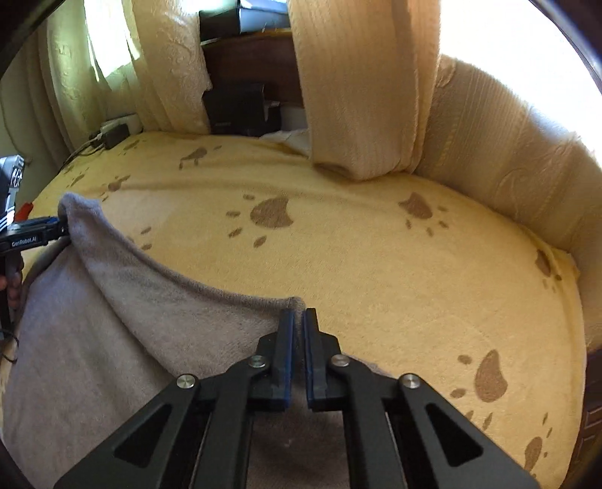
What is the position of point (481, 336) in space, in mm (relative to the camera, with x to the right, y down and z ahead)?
(148, 64, 131)

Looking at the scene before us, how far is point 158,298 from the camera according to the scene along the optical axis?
13.5 centimetres

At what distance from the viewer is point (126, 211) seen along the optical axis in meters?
0.222

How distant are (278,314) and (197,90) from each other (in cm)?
32.7

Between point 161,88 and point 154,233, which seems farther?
point 161,88

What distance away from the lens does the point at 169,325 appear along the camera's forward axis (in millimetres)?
123

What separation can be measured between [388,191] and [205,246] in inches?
7.66

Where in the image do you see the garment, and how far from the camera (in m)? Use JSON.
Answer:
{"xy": [113, 339], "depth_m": 0.108}

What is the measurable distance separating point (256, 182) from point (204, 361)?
188mm

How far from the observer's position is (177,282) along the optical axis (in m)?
0.145

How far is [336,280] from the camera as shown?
6.58 inches

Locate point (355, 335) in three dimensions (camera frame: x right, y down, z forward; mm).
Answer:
(38, 52, 141)

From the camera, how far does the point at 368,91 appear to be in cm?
16.4

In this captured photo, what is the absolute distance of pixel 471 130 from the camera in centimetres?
17.0

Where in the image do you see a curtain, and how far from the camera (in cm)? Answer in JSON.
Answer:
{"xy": [361, 94], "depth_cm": 16.8}

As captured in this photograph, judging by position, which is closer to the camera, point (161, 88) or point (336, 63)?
point (336, 63)

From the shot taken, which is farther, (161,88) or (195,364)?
(161,88)

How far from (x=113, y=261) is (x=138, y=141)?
1.236 feet

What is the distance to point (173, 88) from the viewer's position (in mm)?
238
